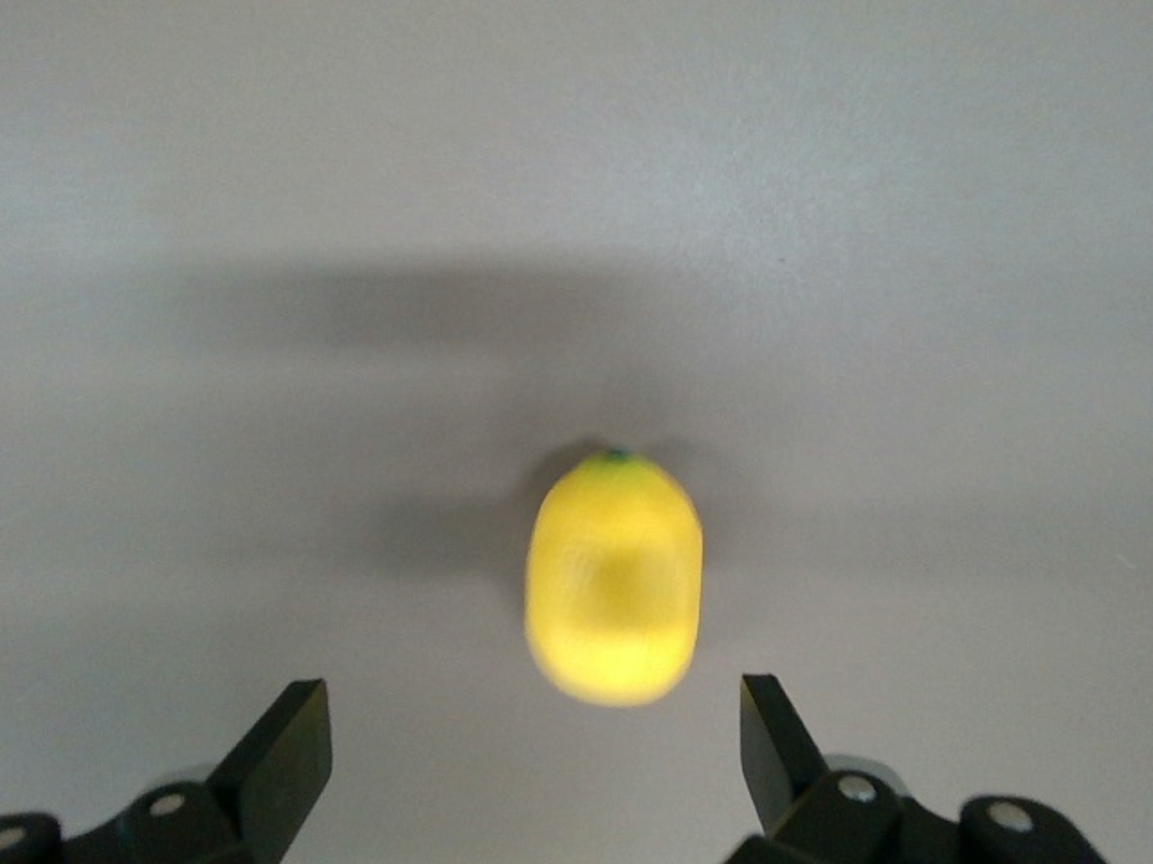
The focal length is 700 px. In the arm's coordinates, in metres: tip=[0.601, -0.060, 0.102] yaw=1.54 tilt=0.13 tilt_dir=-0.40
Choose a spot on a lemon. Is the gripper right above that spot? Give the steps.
Lemon: pixel (618, 548)
Spot straight below the gripper: (553, 581)
Gap right in the image: about 0.021 m
Gap up in the image: about 0.012 m
Image right, in the arm's axes = (cos(yaw), sin(yaw)) = (cos(1.54), sin(1.54)) = (0.031, 1.000)
Image up, in the arm's axes = (-sin(yaw), cos(yaw)) = (-1.000, 0.031)
Move = gap right * image right + gap up * image up = 0.021 * (0.031, 1.000) + 0.012 * (-1.000, 0.031) = (-0.011, 0.021) m
Goal = tip + move = (0.601, -0.060) + (-0.011, 0.021) = (0.590, -0.039) m
Distance to move = sqrt((-0.011)^2 + 0.021^2) = 0.024 m
Lined up (within 0.02 m)? 0.024 >= 0.02, so no
